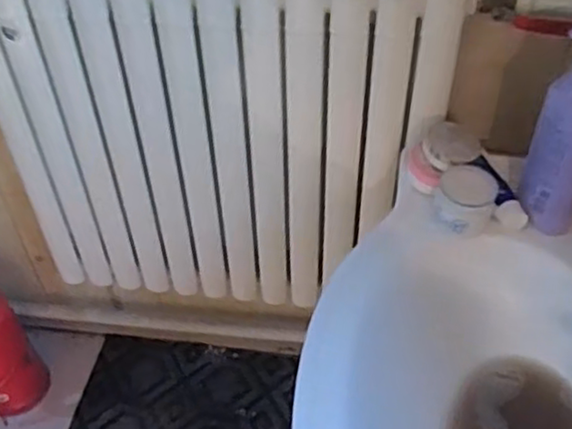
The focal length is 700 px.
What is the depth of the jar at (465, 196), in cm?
92.5
